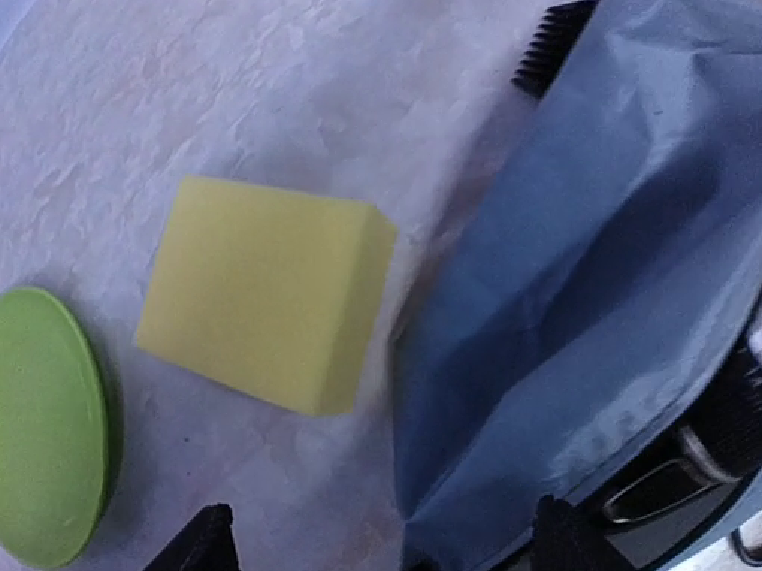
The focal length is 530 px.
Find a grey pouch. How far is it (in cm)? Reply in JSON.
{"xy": [596, 290], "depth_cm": 12.5}
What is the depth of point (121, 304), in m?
0.233
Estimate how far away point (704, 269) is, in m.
0.084
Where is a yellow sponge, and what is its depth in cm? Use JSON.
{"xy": [268, 280], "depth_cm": 17.1}
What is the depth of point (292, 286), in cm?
16.8
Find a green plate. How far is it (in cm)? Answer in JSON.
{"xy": [33, 414], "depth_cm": 23.5}
